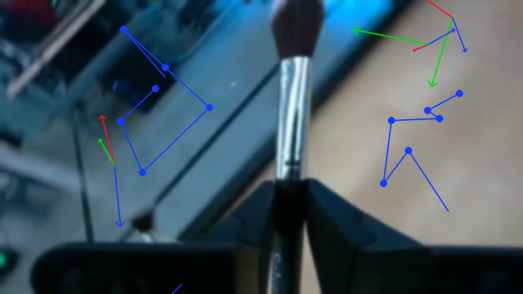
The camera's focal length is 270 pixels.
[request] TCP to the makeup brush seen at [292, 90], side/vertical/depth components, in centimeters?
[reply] right 0.0 centimetres, then up 4.3 centimetres, then forward 0.1 centimetres
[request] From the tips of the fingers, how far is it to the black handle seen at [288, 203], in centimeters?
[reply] 1.5 centimetres
